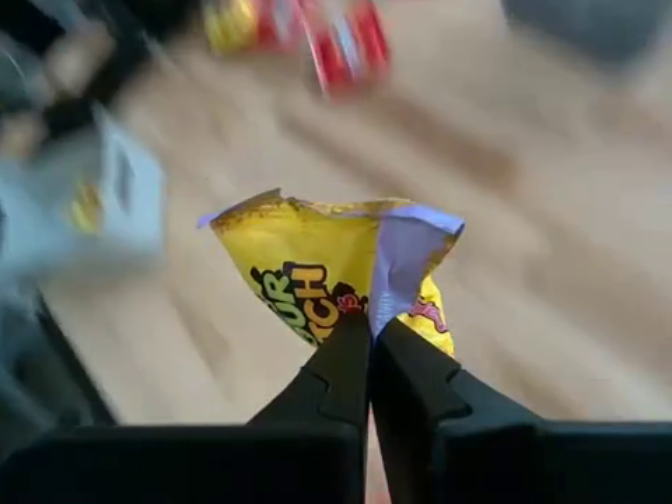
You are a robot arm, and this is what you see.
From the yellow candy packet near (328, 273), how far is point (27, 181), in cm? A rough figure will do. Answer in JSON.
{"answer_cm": 53}
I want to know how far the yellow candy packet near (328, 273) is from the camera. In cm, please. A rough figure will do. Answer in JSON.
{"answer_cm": 11}
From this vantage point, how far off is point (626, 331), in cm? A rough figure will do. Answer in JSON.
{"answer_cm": 30}
